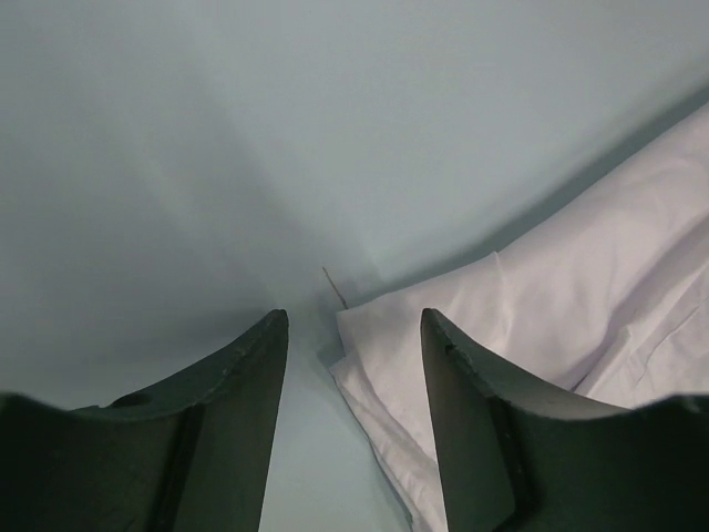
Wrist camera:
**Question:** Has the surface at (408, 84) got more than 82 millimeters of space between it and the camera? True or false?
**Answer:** true

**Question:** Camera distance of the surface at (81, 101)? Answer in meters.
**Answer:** 0.116

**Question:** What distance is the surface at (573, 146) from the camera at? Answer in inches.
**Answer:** 7.6

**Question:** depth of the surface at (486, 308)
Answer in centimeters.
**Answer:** 17.4

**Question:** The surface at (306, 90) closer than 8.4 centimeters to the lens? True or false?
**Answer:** false

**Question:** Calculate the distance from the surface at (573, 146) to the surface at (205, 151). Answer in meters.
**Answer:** 0.158

